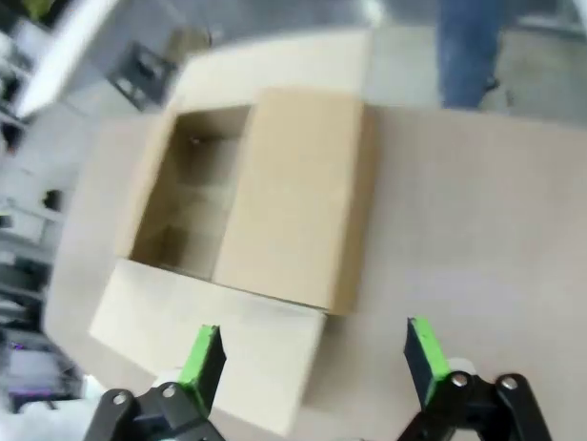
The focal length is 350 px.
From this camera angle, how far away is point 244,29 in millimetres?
1963

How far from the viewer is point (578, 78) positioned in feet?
3.394

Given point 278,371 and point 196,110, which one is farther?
point 196,110

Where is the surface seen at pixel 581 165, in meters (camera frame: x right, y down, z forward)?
(0.377, -0.075, 0.334)

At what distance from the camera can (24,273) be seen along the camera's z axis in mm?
1944

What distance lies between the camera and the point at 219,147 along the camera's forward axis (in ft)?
1.934

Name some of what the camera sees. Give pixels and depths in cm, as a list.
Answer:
- box (298, 195): 35.7 cm

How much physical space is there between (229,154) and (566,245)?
1.727 ft

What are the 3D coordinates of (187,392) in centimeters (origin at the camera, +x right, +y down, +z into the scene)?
(-3.3, 5.2, 9.3)

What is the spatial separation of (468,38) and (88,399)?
1384 mm

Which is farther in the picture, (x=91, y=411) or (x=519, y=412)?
(x=91, y=411)

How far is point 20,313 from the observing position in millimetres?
1799

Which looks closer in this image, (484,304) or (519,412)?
(519,412)

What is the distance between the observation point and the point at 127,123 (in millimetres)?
766

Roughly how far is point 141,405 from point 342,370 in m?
0.357

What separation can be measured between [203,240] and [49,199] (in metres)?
2.751

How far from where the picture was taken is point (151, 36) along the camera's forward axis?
8.533 feet

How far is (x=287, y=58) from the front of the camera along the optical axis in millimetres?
464
